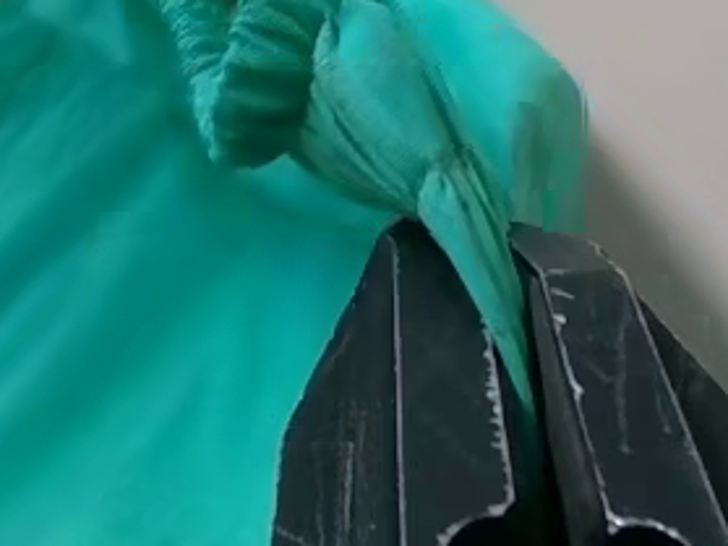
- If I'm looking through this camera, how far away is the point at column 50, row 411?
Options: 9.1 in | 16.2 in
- 9.1 in
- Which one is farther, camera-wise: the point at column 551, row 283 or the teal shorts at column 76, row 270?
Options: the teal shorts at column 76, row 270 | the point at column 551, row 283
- the teal shorts at column 76, row 270
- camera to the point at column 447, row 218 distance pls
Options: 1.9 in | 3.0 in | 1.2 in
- 3.0 in
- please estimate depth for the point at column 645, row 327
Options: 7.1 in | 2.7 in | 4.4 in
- 2.7 in
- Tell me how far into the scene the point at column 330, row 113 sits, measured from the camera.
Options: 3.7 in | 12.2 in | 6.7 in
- 3.7 in
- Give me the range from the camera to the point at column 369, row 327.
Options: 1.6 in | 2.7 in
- 2.7 in
